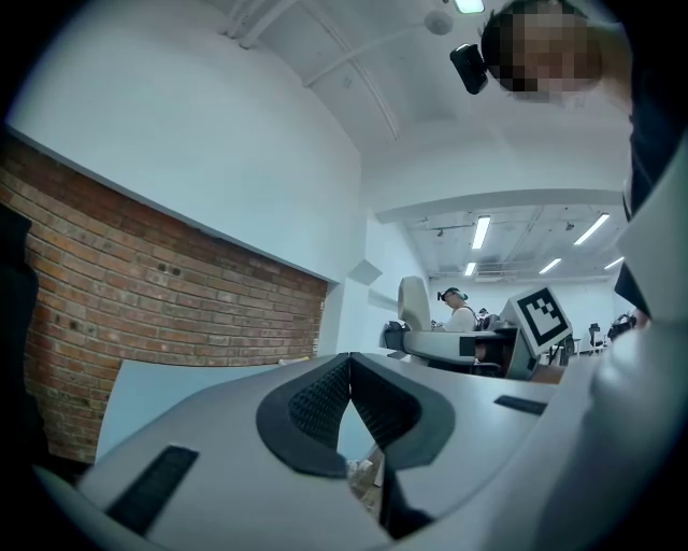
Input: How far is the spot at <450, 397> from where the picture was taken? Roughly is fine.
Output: 5 cm
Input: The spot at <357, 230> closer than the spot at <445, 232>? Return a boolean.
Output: true
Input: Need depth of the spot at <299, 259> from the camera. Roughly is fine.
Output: 100 cm
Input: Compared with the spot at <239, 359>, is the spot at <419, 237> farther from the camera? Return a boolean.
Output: true
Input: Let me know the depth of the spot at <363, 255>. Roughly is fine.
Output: 129 cm
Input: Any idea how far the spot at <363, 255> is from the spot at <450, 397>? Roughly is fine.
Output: 126 cm
